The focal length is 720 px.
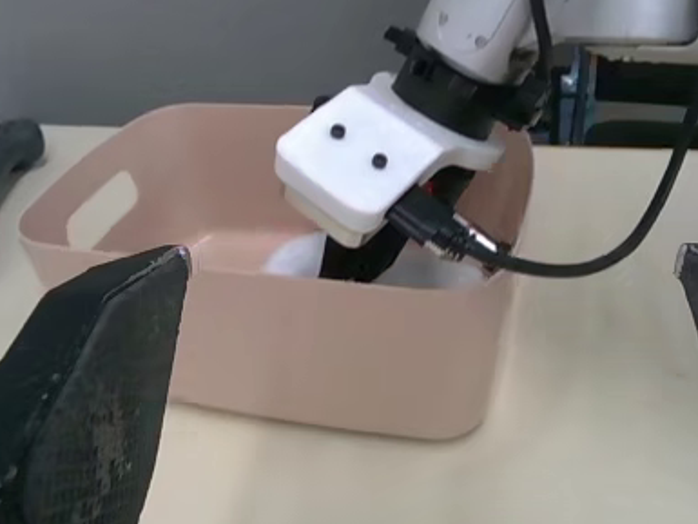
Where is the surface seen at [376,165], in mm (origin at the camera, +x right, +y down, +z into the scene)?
(9, -35, 257)

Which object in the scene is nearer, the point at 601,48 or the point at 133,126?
the point at 601,48

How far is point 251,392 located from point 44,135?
438 mm

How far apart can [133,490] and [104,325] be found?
1.9 centimetres

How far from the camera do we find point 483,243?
24.9 centimetres

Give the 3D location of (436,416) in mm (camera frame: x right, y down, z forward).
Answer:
(37, 65, 313)

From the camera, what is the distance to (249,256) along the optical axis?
1.496 feet

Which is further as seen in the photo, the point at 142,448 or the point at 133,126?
the point at 133,126

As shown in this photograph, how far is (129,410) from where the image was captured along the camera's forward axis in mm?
77

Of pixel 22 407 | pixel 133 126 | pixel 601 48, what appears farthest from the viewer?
pixel 133 126

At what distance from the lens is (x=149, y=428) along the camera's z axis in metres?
0.084

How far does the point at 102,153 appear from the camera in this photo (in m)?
0.403

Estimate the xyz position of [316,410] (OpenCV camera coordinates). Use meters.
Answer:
(-0.015, 0.065, 0.326)

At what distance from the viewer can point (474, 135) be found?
0.924 ft

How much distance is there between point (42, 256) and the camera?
12.50 inches

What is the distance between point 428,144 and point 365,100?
29 millimetres

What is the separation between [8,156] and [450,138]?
0.426m

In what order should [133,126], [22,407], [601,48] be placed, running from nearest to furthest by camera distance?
[22,407]
[601,48]
[133,126]

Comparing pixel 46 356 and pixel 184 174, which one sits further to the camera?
pixel 184 174

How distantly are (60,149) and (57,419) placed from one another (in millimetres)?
622

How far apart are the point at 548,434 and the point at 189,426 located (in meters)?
0.167

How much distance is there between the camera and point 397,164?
0.254 metres

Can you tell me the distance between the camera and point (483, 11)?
255 mm
